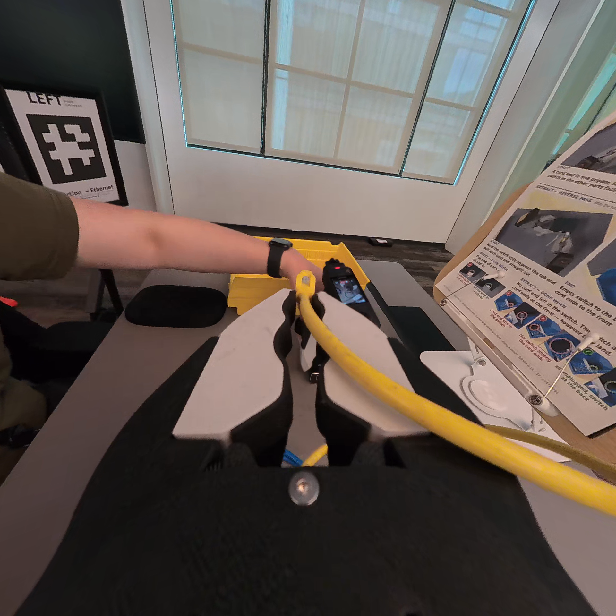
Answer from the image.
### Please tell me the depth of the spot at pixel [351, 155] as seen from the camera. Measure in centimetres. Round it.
Around 274 centimetres.

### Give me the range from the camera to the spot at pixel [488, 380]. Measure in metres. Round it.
0.50 metres.

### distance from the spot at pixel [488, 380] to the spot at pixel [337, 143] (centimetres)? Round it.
About 284 centimetres.

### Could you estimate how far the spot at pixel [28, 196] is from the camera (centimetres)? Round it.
32 centimetres from the camera.

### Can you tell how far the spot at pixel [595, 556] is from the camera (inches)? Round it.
It's roughly 12 inches from the lens.

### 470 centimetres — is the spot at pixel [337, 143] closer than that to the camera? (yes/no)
yes

